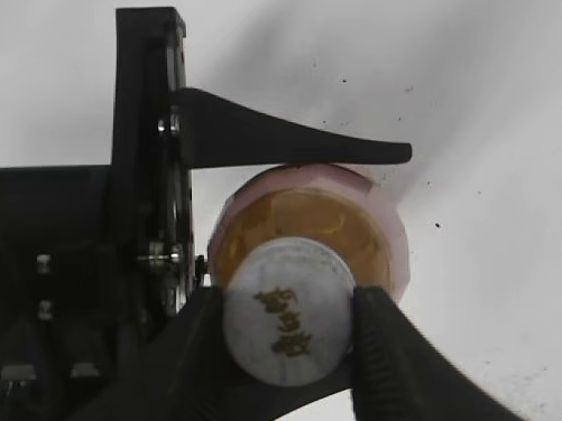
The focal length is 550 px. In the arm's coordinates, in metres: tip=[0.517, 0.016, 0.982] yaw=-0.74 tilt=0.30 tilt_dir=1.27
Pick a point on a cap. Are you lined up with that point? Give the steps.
Cap: at (291, 326)
Going straight down, the gripper lands at: (290, 331)
Offset right in the image: about 0.002 m
Offset up in the image: about 0.008 m
Image right, in the arm's axes = (cos(yaw), sin(yaw)) = (cos(-0.74), sin(-0.74)) = (0.738, -0.674)
Image up, in the arm's axes = (-sin(yaw), cos(yaw)) = (0.674, 0.738)
Move = offset right * image right + offset up * image up = 0.002 * (0.738, -0.674) + 0.008 * (0.674, 0.738) = (0.007, 0.005) m
Goal = tip + move = (0.517, 0.016) + (0.007, 0.005) = (0.524, 0.021) m
Distance to move = sqrt(0.007^2 + 0.005^2) = 0.009 m
Lined up (within 0.02 m)? 0.009 < 0.02, so yes
